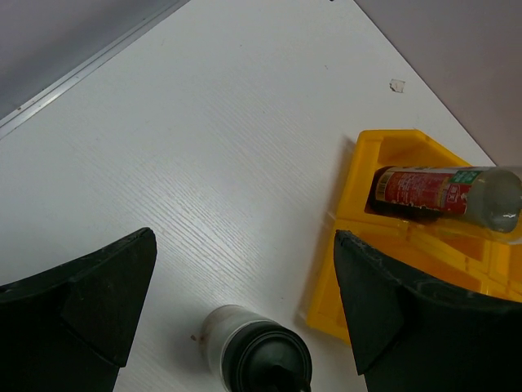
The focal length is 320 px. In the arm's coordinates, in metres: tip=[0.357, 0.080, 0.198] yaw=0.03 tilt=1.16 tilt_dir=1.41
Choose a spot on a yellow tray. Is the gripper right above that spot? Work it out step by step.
Yellow tray: pixel (465, 255)
Where the gripper would land: (175, 256)
Error right in the picture: about 0.305 m
Error up in the picture: about 0.003 m
Picture right, in the arm's axes = (cos(yaw), sin(yaw)) = (cos(0.03), sin(0.03)) = (1.000, 0.030)
Picture up, in the arm's axes = (-sin(yaw), cos(yaw)) = (-0.030, 1.000)
Move = error right * picture right + error up * picture up = 0.305 * (1.000, 0.030) + 0.003 * (-0.030, 1.000) = (0.305, 0.012) m
New position = tip + move = (0.357, 0.080) + (0.305, 0.012) = (0.662, 0.092) m
Length of the move = sqrt(0.305^2 + 0.012^2) = 0.305 m
Lined up (within 0.02 m)? 0.305 >= 0.02, so no
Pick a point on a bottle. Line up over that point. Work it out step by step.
Bottle: pixel (249, 351)
Where the gripper would land: (175, 256)
Error right in the picture: about 0.035 m
Error up in the picture: about -0.069 m
Picture right, in the arm's axes = (cos(yaw), sin(yaw)) = (cos(0.03), sin(0.03)) = (1.000, 0.030)
Picture up, in the arm's axes = (-sin(yaw), cos(yaw)) = (-0.030, 1.000)
Move = error right * picture right + error up * picture up = 0.035 * (1.000, 0.030) + (-0.069) * (-0.030, 1.000) = (0.037, -0.068) m
New position = tip + move = (0.357, 0.080) + (0.037, -0.068) = (0.394, 0.012) m
Length of the move = sqrt(0.037^2 + (-0.068)^2) = 0.077 m
Lined up before moving (within 0.02 m)? 0.077 >= 0.02, so no
